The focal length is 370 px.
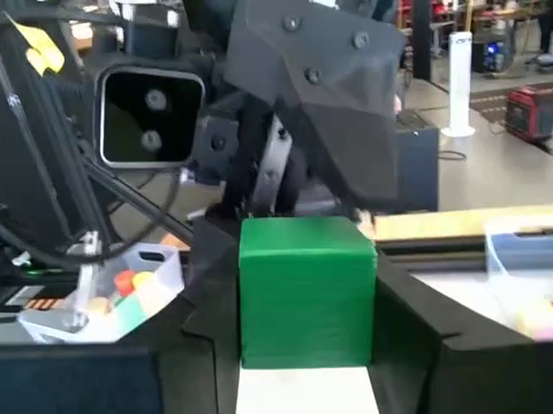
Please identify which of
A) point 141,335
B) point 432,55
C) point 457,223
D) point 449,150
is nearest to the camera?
point 141,335

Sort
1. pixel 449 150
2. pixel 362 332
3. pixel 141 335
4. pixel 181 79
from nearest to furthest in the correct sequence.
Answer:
pixel 141 335
pixel 362 332
pixel 181 79
pixel 449 150

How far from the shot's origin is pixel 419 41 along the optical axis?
15.678ft

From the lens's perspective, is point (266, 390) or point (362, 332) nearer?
point (362, 332)

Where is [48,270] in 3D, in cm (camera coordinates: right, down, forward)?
(-44.9, 12.6, 70.9)

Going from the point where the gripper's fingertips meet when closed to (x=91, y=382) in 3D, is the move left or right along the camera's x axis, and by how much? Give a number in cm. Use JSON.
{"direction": "left", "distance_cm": 2.2}

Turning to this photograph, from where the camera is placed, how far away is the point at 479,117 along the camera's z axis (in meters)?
3.877

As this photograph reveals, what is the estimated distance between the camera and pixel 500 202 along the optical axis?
2.362m

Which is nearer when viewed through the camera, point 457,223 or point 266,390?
point 266,390

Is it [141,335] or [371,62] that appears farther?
[371,62]

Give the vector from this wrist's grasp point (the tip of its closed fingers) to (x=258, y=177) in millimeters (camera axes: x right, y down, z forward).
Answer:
(-13, -31, 57)

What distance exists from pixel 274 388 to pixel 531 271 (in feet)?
1.213

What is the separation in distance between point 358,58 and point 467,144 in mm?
3712

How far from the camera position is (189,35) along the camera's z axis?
160 mm

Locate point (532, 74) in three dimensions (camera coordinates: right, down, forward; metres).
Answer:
(3.219, -1.673, 4.809)

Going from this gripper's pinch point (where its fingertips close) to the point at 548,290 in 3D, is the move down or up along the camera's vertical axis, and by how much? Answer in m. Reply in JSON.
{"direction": "down", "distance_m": 0.084}

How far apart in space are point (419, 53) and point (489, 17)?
1.044 m

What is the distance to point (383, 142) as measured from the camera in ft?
0.332

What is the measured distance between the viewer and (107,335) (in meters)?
0.436

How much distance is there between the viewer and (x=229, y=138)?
6.59 inches

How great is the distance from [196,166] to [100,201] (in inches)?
19.05

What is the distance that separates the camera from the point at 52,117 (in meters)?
0.529

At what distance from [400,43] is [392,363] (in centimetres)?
10.4

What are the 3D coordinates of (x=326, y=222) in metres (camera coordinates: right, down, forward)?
(0.013, 0.004, 0.101)

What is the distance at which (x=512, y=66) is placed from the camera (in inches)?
198.08

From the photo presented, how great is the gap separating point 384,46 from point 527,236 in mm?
481

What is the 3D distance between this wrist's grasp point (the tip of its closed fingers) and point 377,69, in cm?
7.1
